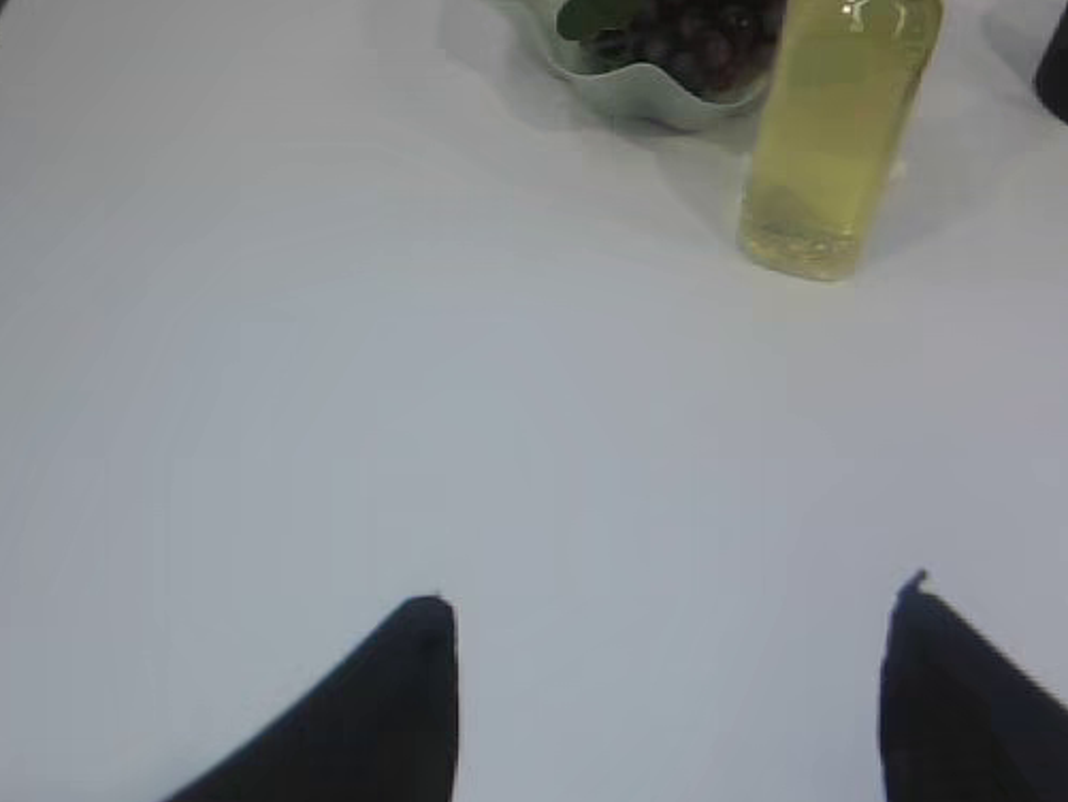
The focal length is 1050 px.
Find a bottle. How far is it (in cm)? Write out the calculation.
Location: (866, 9)
Edges: (774, 72), (911, 103)
Apparent size = √((911 - 774)² + (103 - 72)²) = 140 px
Actual size ≈ 5.7 cm
Distance from the camera = focal length × actual size / apparent size = 1050 × 5.7 / 140 = 42.8 cm
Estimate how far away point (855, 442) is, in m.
0.440
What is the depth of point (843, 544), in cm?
40.9
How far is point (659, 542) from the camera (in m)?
0.401
